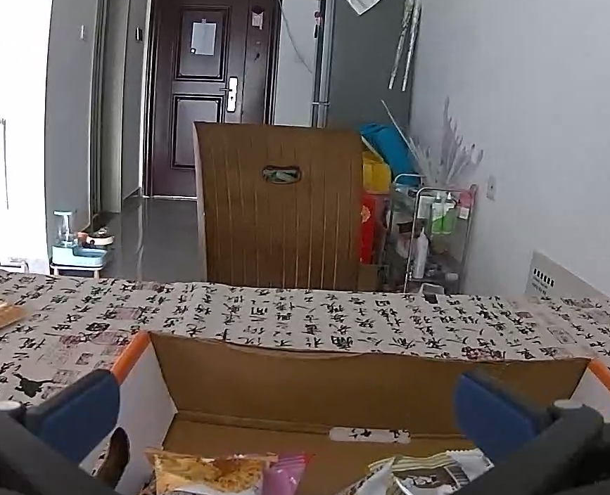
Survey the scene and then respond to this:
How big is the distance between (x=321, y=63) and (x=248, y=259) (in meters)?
2.159

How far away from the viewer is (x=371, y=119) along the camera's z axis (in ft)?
9.983

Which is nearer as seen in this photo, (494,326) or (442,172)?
(494,326)

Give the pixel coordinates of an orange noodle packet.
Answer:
[212, 479]

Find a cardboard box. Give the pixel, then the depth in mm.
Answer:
[362, 380], 354 mm

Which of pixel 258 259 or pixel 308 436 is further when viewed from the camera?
pixel 258 259

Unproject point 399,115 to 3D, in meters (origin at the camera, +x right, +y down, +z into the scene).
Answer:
(0.567, -0.788, 3.055)

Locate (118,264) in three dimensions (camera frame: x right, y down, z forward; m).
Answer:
(-1.076, 0.096, 2.913)

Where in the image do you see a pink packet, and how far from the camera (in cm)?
(282, 487), 23.4 cm

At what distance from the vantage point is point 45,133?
2.465 m

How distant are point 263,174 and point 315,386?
85.3cm

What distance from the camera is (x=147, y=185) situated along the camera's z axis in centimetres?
460.0

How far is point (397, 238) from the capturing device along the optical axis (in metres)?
2.294

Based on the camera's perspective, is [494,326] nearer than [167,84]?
Yes

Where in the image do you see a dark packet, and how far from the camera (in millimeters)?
(433,479), 279 millimeters

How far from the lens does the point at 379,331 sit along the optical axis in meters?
0.554

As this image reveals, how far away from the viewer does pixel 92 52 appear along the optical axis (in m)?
3.059

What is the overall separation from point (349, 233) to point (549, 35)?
97.3 cm

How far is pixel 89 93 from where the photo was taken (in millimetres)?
3104

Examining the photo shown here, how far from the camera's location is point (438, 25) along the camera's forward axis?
2553 millimetres

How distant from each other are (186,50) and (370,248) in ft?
10.894
